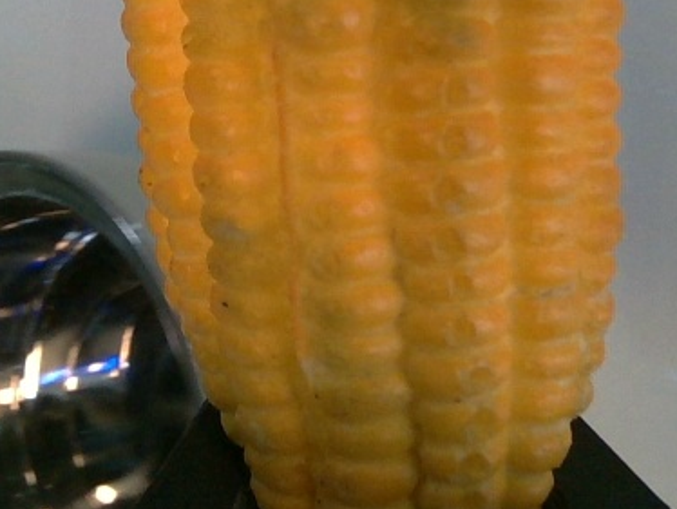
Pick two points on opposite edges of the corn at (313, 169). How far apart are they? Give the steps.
True size ≈ 4.5 cm
Edges: (143, 169), (614, 169)
Size in pixels = 614 − 143 = 471 px
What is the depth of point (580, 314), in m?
0.066
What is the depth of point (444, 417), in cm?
6.3
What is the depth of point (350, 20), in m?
0.060
